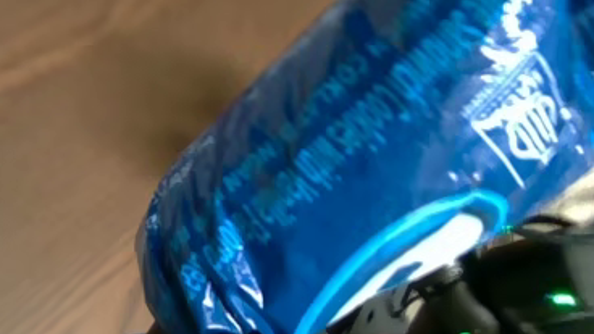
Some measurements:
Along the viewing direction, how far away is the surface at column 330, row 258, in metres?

about 0.075 metres

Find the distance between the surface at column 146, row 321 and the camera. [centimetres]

about 44.0 centimetres

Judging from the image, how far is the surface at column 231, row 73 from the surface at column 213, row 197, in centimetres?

about 53.0 centimetres

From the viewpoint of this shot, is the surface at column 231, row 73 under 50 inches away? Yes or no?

yes

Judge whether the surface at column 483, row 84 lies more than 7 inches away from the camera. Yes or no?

no

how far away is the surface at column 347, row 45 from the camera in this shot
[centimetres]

about 7.5 centimetres

